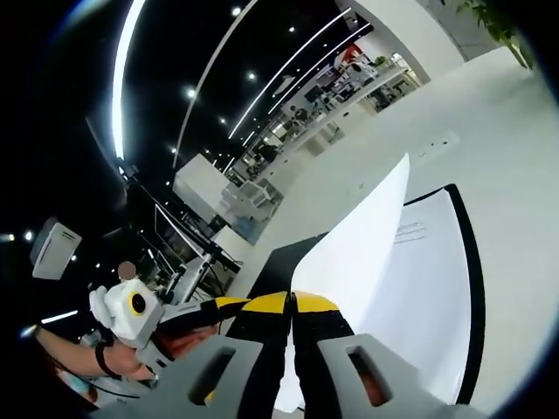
Can you tell me whether the surface at <148, 314> or the surface at <238, 178> is closer to the camera?
The surface at <148, 314> sits closer.
What's the camera's distance to the surface at <179, 292>?
Roughly 55 cm.
does the surface at <218, 216> sit further than 180 cm away from the lens
yes
